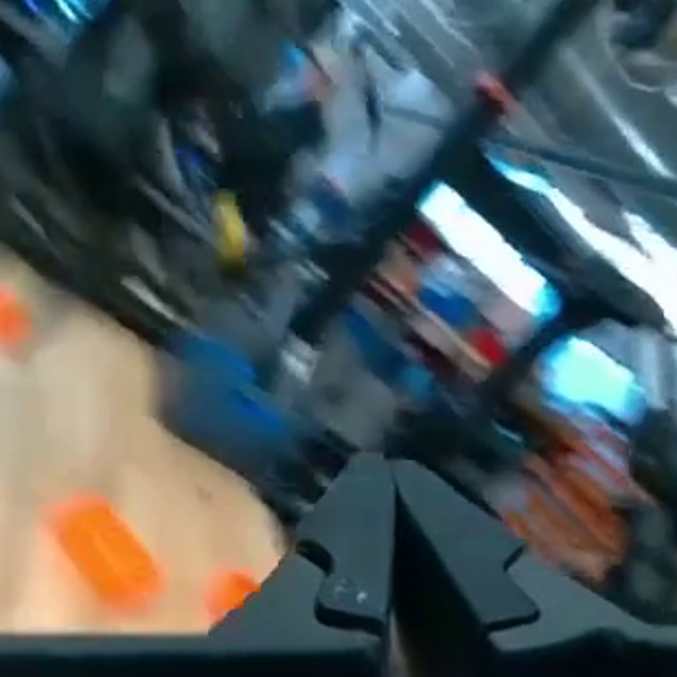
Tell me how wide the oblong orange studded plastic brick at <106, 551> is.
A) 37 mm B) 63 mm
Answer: A) 37 mm
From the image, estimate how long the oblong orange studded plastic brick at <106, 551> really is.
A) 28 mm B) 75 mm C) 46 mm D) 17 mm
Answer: B) 75 mm
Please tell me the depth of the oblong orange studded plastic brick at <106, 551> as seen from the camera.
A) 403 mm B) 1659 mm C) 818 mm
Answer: A) 403 mm
